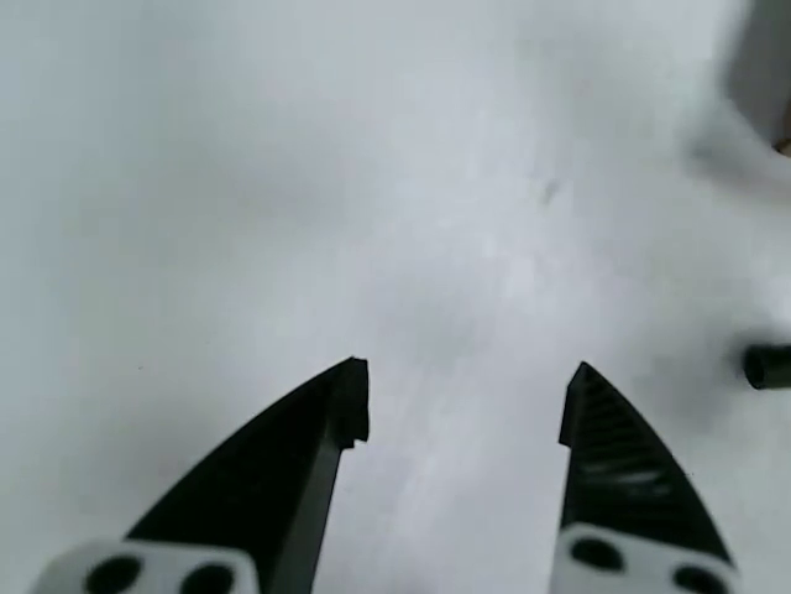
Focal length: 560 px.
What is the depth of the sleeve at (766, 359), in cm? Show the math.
True span ~ 1.9 cm
Edge pixels: (766, 344), (766, 389)
Apparent span = 389 - 344 = 45 px
Distance = focal length * true span / apparent span = 560 * 1.9 / 45 = 23.6 cm
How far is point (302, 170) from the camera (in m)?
0.27
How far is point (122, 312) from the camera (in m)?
0.26
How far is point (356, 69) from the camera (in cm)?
26.9
